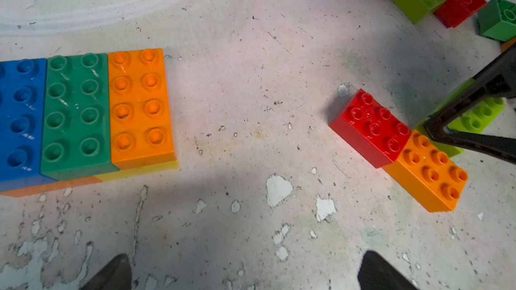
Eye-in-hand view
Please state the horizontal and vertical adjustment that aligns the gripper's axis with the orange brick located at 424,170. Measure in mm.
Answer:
right by 124 millimeters and down by 23 millimeters
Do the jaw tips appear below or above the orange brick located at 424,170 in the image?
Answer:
below
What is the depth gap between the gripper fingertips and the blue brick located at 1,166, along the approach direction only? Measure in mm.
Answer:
34 millimeters
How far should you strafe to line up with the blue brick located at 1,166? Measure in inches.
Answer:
left by 4.6 inches
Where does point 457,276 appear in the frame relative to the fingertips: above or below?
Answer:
below
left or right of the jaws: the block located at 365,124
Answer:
right
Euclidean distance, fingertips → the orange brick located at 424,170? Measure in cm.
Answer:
14.7 centimeters
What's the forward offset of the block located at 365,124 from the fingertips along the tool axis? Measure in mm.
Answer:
93 millimeters
